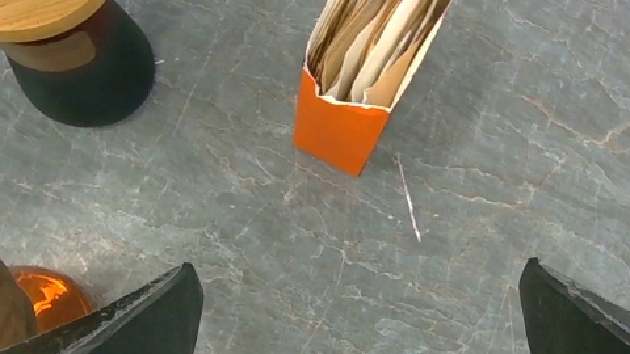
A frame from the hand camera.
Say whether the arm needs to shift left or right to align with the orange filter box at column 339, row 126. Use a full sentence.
The side of the gripper that the orange filter box at column 339, row 126 is on is the left.
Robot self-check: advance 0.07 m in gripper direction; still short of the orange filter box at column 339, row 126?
yes
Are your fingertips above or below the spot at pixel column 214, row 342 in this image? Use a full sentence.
The fingertips appear above the spot at pixel column 214, row 342 in the image.
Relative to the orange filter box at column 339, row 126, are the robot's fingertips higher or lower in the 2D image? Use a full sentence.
In the 2D image, the robot's fingertips appear lower than the orange filter box at column 339, row 126.
